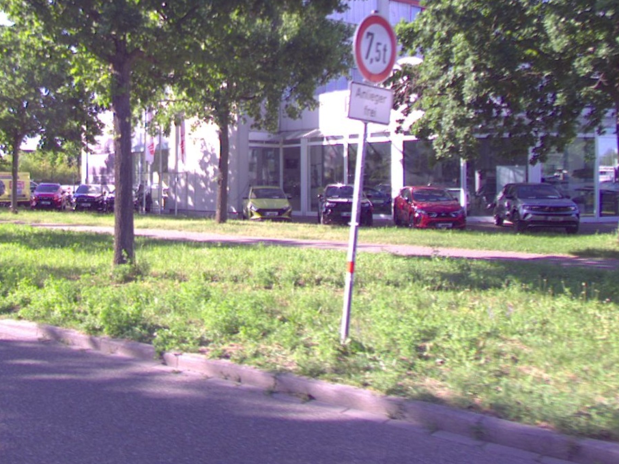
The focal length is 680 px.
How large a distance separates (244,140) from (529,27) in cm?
1808

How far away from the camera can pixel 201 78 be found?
47.5ft

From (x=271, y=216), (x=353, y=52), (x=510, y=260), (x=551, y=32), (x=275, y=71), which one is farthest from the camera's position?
(x=271, y=216)

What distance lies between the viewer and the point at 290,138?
102 ft

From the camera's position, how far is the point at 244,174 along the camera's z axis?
30928 millimetres

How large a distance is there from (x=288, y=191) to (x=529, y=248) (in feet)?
58.4

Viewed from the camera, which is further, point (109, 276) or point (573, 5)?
point (573, 5)

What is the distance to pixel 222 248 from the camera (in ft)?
52.4

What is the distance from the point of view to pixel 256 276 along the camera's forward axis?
11.1 meters

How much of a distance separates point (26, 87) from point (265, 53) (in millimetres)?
17212

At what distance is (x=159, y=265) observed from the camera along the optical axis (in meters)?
11.9

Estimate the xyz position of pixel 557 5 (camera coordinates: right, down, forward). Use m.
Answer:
(4.73, -4.32, 14.13)

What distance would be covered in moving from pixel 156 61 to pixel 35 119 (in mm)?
18044

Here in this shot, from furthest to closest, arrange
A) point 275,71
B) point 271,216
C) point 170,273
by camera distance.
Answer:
point 271,216, point 275,71, point 170,273

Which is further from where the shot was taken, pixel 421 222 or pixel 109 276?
pixel 421 222

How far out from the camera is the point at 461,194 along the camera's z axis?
98.5ft

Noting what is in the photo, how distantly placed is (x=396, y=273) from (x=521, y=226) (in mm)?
12846

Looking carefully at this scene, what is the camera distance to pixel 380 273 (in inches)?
481

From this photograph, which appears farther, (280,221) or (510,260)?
(280,221)

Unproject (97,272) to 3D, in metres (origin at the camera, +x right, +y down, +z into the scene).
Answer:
(-3.41, 0.66, 10.69)

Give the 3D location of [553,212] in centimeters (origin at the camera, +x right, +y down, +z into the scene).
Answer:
(728, -65, 2273)

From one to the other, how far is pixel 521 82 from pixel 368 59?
1184 centimetres

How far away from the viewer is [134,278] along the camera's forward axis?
10126 millimetres
